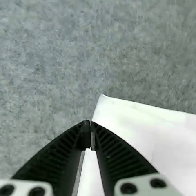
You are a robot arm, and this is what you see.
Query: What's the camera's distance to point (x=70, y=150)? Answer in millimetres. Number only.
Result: 99
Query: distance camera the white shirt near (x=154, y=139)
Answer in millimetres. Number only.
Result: 188
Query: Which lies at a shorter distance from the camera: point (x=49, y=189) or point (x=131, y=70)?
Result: point (x=49, y=189)
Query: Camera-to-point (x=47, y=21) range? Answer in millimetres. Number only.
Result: 171
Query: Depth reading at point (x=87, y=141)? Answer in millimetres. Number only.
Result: 117
